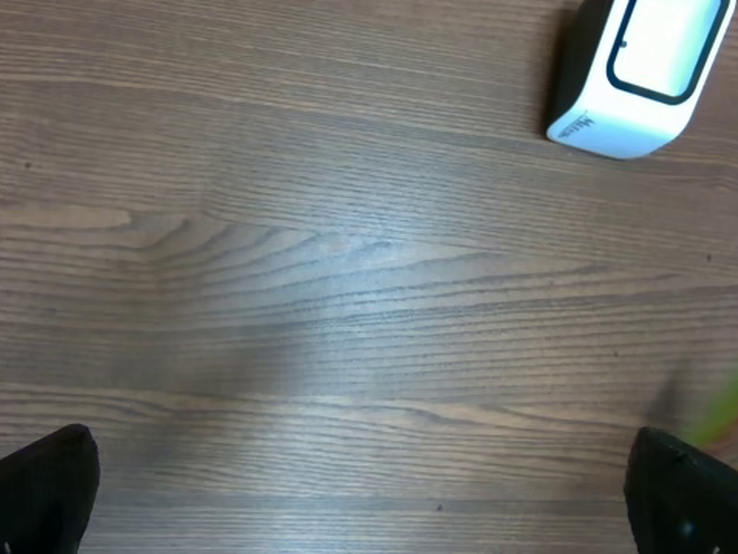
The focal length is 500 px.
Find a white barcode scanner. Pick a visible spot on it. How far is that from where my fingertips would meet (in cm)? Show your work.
Where the fingertips would meet: at (350, 455), depth ≈ 9.5 cm
White barcode scanner: at (642, 41), depth ≈ 34.3 cm
Ahead = object depth - fingertip depth = 34.3 - 9.5 = 24.8 cm
Right of the fingertips ≈ 19.9 cm
Down from the fingertips ≈ -19.7 cm
Straight-line distance = √(ahead² + right² + down²) = √(24.8² + 19.9² + (-19.7)²) = 37.4 cm
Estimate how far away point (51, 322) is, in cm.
33.7
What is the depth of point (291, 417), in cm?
36.5
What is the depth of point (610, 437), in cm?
41.2
